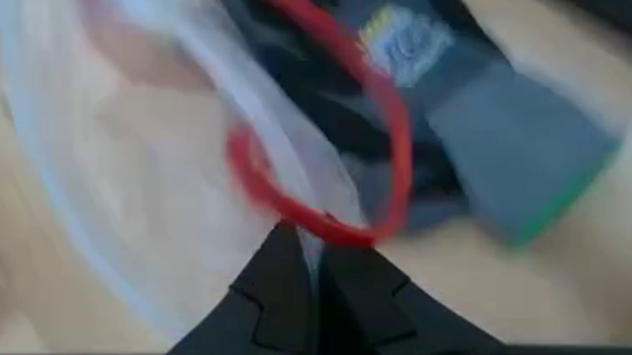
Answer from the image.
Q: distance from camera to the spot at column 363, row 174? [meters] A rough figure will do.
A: 0.25 m.
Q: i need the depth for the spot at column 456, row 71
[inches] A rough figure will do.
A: 11 in.
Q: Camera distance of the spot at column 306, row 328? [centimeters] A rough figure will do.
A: 7 cm.
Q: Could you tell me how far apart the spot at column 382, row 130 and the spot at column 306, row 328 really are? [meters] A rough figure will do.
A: 0.20 m.
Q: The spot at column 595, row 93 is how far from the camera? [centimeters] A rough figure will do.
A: 29 cm.
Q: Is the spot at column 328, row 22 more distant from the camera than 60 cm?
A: No.
